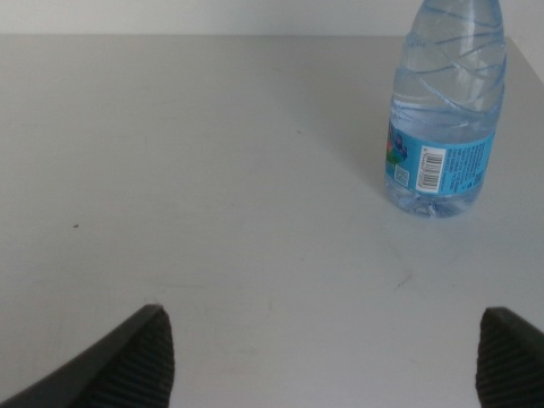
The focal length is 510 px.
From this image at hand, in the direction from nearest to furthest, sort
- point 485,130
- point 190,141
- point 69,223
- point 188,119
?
point 485,130
point 69,223
point 190,141
point 188,119

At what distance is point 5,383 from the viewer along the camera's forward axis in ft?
0.86

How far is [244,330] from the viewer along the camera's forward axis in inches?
11.10

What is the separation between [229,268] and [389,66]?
323 mm

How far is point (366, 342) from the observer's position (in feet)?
0.89

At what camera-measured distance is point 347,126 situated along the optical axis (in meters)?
0.44

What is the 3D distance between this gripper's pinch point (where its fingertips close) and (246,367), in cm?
15.7

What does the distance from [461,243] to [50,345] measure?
9.80 inches

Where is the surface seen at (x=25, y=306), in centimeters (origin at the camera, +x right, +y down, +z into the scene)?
(-13.9, 5.8, 30.0)

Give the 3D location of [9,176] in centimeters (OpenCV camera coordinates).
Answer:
(-19.6, -2.1, 39.8)

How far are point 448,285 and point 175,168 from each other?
0.22 metres

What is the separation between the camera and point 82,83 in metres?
0.51

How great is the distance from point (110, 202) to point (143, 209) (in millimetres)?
26

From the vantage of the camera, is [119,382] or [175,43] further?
[175,43]

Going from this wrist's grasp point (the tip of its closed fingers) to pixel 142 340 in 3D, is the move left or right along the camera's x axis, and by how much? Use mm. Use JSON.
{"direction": "left", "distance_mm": 38}

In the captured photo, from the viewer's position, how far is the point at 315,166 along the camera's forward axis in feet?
1.31

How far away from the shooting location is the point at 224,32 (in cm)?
61.5

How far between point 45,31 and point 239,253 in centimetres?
45.4

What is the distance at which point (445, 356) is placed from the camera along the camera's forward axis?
0.26 m

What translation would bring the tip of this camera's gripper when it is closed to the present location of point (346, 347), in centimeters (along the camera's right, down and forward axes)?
(2.6, 4.5, 15.2)

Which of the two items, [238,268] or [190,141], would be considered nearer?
[238,268]

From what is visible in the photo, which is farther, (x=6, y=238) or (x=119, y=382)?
(x=6, y=238)

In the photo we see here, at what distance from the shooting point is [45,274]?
0.32 m

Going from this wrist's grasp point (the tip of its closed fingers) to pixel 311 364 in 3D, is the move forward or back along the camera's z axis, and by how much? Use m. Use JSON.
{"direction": "forward", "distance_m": 0.145}

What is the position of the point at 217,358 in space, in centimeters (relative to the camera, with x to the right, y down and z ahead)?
(-2.8, 8.0, 26.9)

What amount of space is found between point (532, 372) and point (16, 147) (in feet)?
1.40

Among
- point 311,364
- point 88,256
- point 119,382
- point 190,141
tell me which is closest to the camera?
point 119,382
